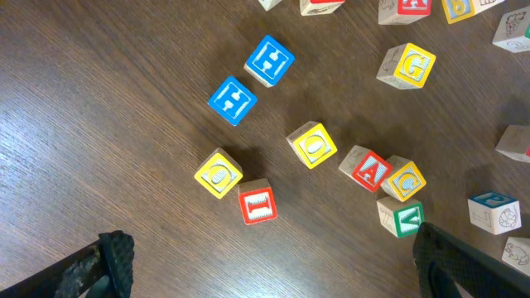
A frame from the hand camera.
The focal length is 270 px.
How far away along the pointing direction is the block at (219, 173) from the gripper fingertips? -> Estimated 126 mm.
How far away along the pointing direction is the red-lettered cube at (363, 165) from the gripper fingertips? -> Estimated 141 mm.
Estimate how far the block at (219, 173) sits to the left or right of the gripper tips. -> It comes to 38 mm left.
left/right distance from the fingertips to the red-lettered cube at (363, 165) -> Best guess: 89 mm right.
